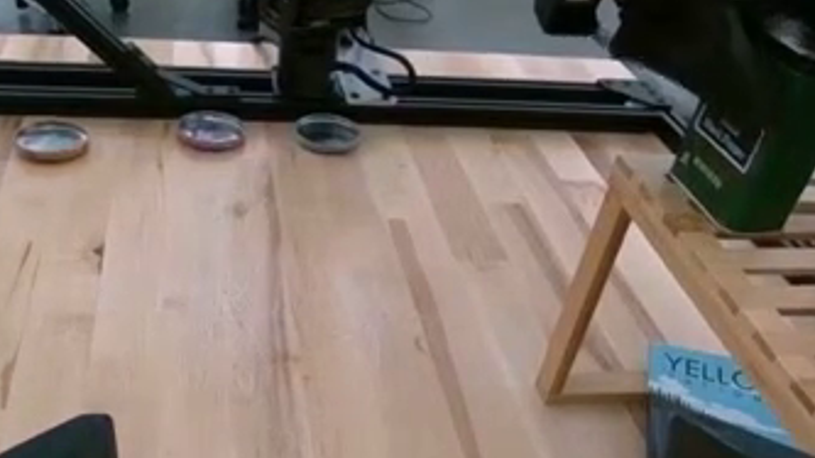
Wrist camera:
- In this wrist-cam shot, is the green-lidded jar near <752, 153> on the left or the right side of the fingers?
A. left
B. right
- B
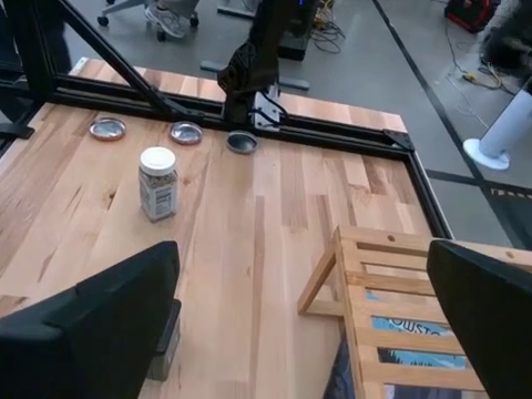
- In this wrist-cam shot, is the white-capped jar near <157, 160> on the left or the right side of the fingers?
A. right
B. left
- B
